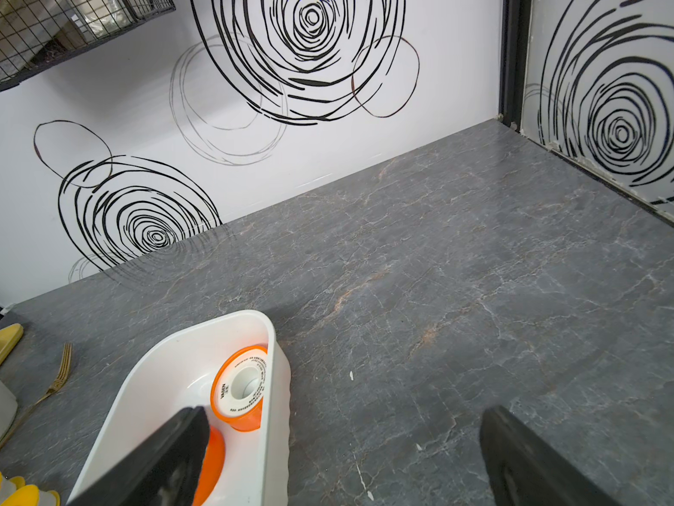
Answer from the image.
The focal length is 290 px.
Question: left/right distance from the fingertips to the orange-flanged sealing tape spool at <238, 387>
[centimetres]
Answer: Left by 10.6 cm.

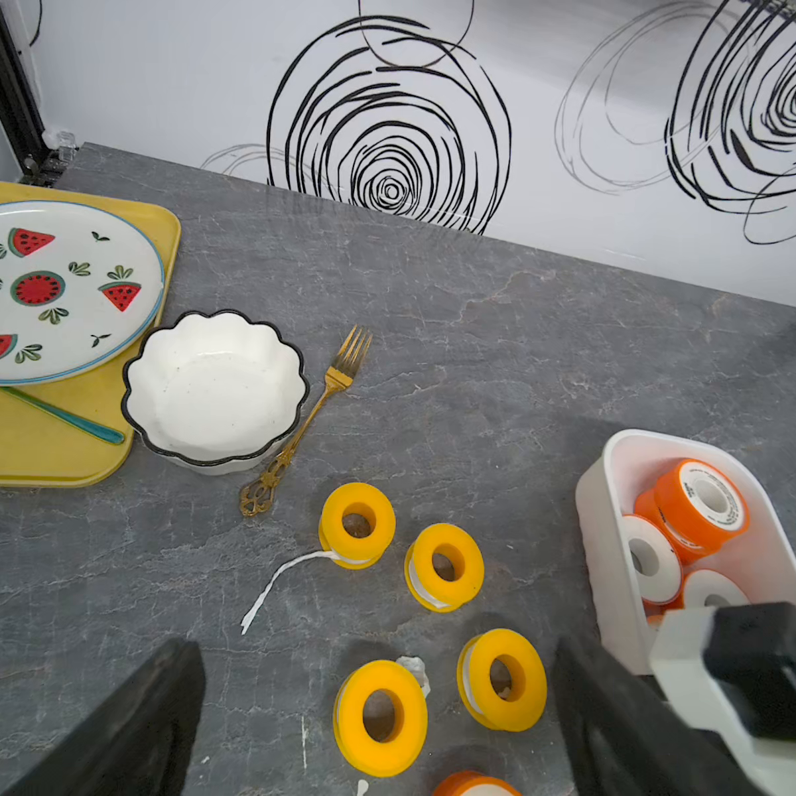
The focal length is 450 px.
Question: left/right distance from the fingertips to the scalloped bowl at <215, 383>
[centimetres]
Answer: Left by 14.3 cm.

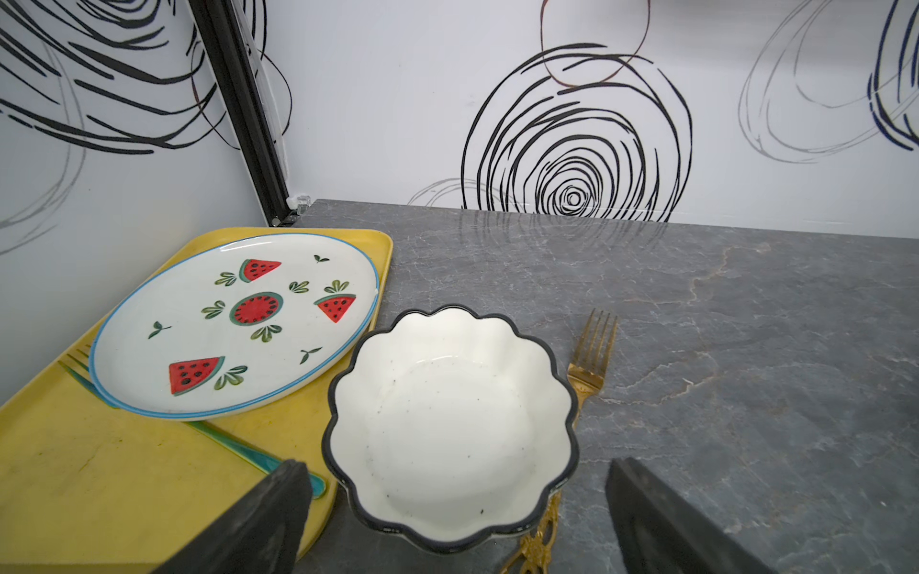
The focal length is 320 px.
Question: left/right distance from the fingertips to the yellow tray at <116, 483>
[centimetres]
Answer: Left by 19.5 cm.

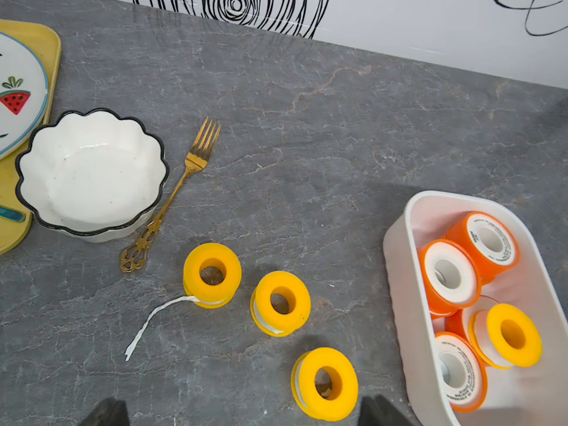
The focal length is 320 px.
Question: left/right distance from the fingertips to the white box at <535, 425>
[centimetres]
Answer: Right by 29.8 cm.

